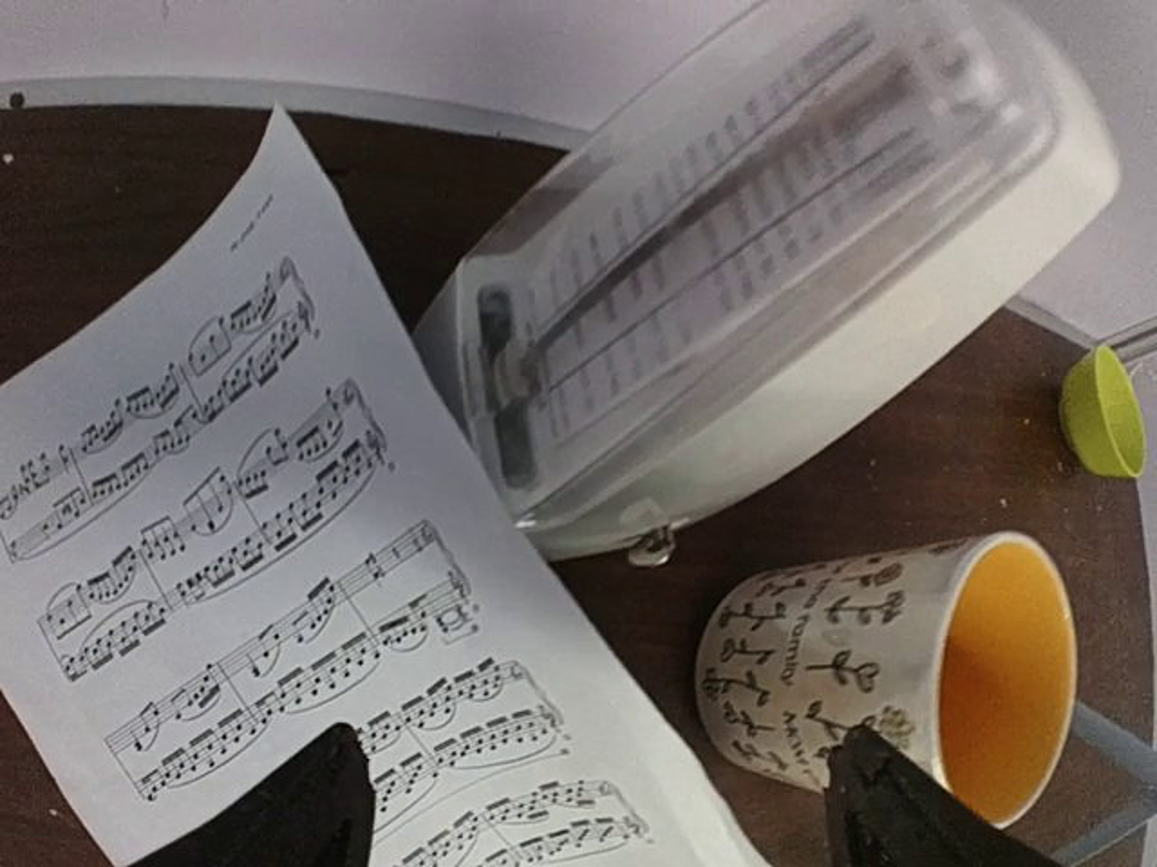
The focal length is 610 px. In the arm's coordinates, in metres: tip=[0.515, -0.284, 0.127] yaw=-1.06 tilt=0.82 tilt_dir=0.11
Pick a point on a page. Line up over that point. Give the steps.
Page: at (263, 546)
Going straight down, the gripper lands at: (486, 710)
Offset right in the image ≈ -0.073 m
Offset up in the image ≈ 0.046 m
Image right, in the arm's axes = (cos(yaw), sin(yaw)) = (cos(-1.06), sin(-1.06)) = (0.489, -0.872)
Image up, in the arm's axes = (-sin(yaw), cos(yaw)) = (0.872, 0.489)
Move = offset right × image right + offset up × image up = -0.073 × (0.489, -0.872) + 0.046 × (0.872, 0.489) = (0.004, 0.086) m
Target = tip + move = (0.515, -0.284) + (0.004, 0.086) = (0.519, -0.198) m
Distance to move = √(0.004² + 0.086²) = 0.086 m
Lined up before the move (within 0.02 m)? 0.086 ≥ 0.02, so no
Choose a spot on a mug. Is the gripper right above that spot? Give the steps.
Mug: at (937, 645)
Going straight down, the gripper lands at: (486, 710)
Offset right in the image ≈ 0.087 m
Offset up in the image ≈ 0.016 m
Image right, in the arm's axes = (cos(yaw), sin(yaw)) = (cos(-1.06), sin(-1.06)) = (0.489, -0.872)
Image up, in the arm's axes = (-sin(yaw), cos(yaw)) = (0.872, 0.489)
Move = offset right × image right + offset up × image up = 0.087 × (0.489, -0.872) + 0.016 × (0.872, 0.489) = (0.056, -0.068) m
Target = tip + move = (0.515, -0.284) + (0.056, -0.068) = (0.571, -0.352) m
Distance to move = √(0.056² + (-0.068)²) = 0.088 m
Lined up (within 0.02 m)? 0.088 ≥ 0.02, so no
